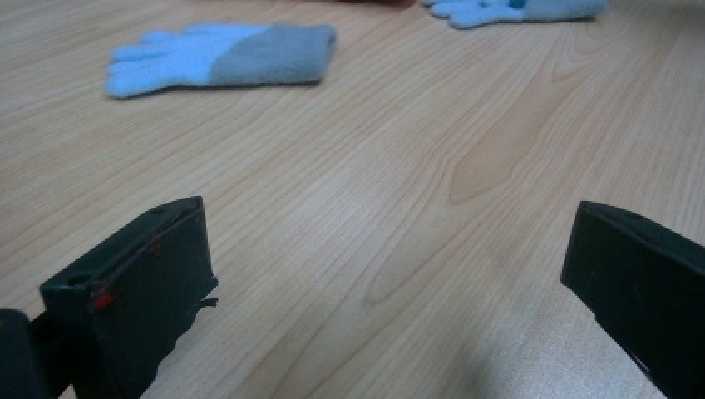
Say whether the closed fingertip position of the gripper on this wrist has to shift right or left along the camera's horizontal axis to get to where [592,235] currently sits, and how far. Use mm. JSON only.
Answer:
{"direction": "right", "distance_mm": 44}

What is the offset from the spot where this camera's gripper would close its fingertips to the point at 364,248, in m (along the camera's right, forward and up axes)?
(-0.005, 0.027, -0.011)

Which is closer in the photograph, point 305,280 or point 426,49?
point 305,280

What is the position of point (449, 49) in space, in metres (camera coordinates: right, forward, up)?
(0.066, 0.245, 0.103)

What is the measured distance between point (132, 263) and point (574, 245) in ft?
0.307

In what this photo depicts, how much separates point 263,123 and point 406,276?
11.1 cm

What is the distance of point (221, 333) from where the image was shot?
118mm

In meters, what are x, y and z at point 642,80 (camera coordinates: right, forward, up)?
(0.180, 0.223, 0.074)

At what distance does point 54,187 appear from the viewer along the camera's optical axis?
0.159m

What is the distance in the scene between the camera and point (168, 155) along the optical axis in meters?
0.173

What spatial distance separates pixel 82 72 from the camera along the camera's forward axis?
0.221 meters

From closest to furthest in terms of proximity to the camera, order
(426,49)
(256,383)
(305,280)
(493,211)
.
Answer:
(256,383)
(305,280)
(493,211)
(426,49)

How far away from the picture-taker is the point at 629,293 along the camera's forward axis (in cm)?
7.1

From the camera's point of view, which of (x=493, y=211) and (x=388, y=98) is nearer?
(x=493, y=211)

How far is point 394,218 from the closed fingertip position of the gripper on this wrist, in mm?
37

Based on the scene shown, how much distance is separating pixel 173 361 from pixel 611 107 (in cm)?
24.5

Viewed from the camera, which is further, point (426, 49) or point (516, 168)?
point (426, 49)

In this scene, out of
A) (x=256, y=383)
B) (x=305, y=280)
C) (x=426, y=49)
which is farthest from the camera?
(x=426, y=49)

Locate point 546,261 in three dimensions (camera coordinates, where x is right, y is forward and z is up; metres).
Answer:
(0.074, 0.137, -0.024)

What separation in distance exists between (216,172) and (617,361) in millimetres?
169

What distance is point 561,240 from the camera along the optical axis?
0.470 feet

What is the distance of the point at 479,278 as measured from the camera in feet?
0.433

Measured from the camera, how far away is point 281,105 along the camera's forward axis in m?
0.200

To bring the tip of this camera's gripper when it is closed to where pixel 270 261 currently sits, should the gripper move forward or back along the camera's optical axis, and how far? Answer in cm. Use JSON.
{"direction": "forward", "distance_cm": 2.2}

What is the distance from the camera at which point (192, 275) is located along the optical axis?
0.078m

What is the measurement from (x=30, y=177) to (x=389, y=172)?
6.43 inches

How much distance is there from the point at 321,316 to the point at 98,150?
14.0 centimetres
